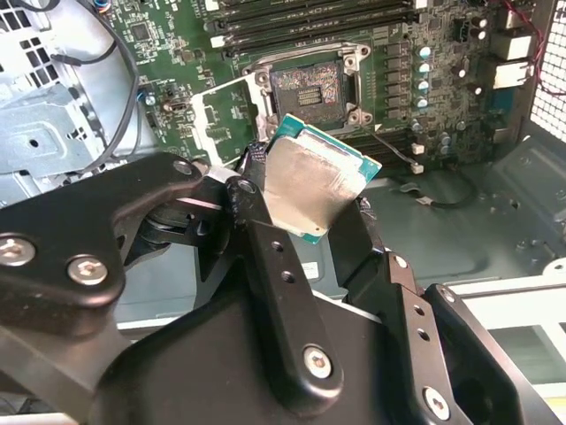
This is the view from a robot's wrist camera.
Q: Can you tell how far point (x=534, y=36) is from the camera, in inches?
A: About 9.5 in from the camera.
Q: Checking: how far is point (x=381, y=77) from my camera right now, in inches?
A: The camera is 11.2 in from point (x=381, y=77).
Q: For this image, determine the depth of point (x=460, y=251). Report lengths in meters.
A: Roughly 0.253 m from the viewpoint.
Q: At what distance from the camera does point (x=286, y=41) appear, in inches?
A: Close to 10.6 in.
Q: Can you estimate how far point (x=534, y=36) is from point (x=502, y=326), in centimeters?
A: roughly 20.2 cm
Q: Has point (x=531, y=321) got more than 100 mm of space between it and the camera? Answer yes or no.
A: Yes.
